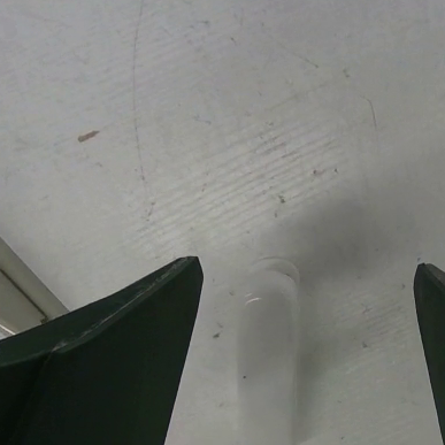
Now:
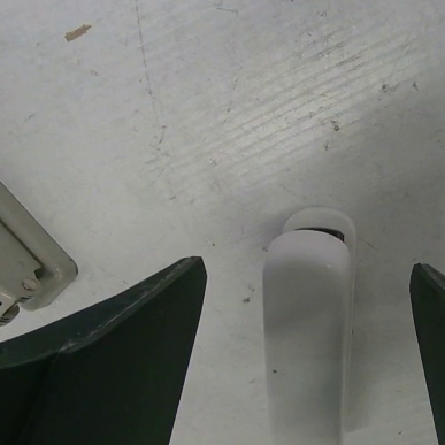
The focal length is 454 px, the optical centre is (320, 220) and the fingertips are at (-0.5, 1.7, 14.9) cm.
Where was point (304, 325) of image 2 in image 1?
[267, 339]
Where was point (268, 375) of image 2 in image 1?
[239, 384]
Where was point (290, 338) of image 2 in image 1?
[257, 349]
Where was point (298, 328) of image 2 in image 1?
[263, 341]
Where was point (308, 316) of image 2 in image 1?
[270, 332]
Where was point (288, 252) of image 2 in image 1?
[253, 284]
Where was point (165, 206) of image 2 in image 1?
[151, 264]
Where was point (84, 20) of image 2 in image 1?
[94, 127]
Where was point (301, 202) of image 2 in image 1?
[258, 256]
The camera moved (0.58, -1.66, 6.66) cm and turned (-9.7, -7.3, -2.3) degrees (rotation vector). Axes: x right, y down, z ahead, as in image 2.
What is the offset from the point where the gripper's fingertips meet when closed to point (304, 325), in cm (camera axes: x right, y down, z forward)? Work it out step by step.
Same point in image 1: (267, 339)
Lens distortion: small
With the camera's turn undone = (267, 339) rotated by (9.7, 7.3, 2.3) degrees = (323, 258)
Parallax in y = 258 - 325 = -67 px
Pixels from centre = 258 - 220 = 38 px
Depth = (focal length * move down - pixels from centre * move ahead) / parallax = (454 * (-1.66) - 38 * 6.66) / (-67) = (-753.64 - 253.08) / (-67) = -1006.72 / (-67) = 15.0 cm
Right of the camera = (x - centre x) * depth / focal length = (304 - 320) * 15.0 / 454 = -0.5 cm
Down from the camera = (y - centre y) * depth / focal length = (325 - 220) * 15.0 / 454 = 3.5 cm
Offset = (right, down, depth) - fingertips = (-0.5, 3.5, 15.0) - (-0.5, 1.7, 14.9) = (0.0, 1.8, 0.1) cm
If I closed now, would that point be between the fingertips? maybe
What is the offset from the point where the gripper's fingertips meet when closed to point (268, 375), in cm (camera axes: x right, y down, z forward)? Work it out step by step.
Same point in image 1: (239, 384)
Lens distortion: small
With the camera's turn undone = (239, 384) rotated by (9.7, 7.3, 2.3) degrees = (295, 298)
Parallax in y = 298 - 375 = -77 px
Pixels from centre = 298 - 220 = 78 px
Depth = (focal length * move down - pixels from centre * move ahead) / parallax = (454 * (-1.66) - 78 * 6.66) / (-77) = (-753.64 - 519.48) / (-77) = -1273.12 / (-77) = 16.5 cm
Right of the camera = (x - centre x) * depth / focal length = (268 - 320) * 16.5 / 454 = -1.9 cm
Down from the camera = (y - centre y) * depth / focal length = (375 - 220) * 16.5 / 454 = 5.6 cm
Offset = (right, down, depth) - fingertips = (-1.9, 5.6, 16.5) - (-0.5, 1.7, 14.9) = (-1.4, 3.9, 1.6) cm
If I closed now, would that point be between the fingertips? no
